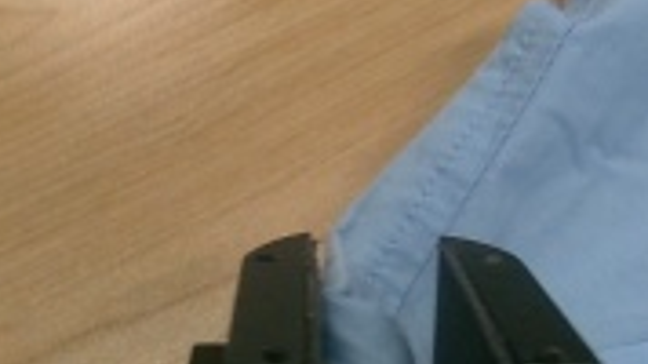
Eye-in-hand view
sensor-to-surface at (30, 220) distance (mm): 130
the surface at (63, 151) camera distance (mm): 139
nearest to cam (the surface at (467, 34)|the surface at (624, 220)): surface at (624, 220)
